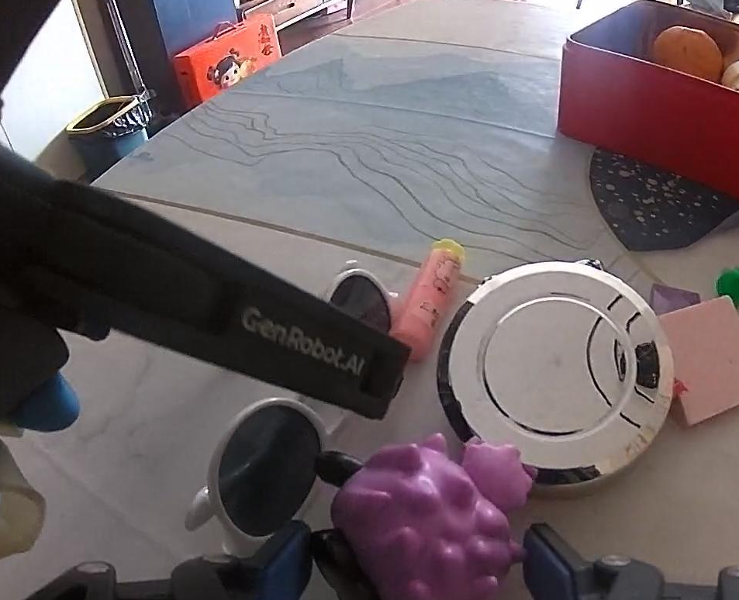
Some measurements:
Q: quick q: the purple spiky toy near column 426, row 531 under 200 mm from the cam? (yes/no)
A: yes
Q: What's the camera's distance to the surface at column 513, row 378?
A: roughly 167 mm
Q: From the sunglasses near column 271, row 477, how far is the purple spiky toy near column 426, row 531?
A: roughly 55 mm
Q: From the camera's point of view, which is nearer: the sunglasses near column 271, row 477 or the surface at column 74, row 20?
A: the sunglasses near column 271, row 477
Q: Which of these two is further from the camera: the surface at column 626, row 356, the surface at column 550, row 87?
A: the surface at column 550, row 87
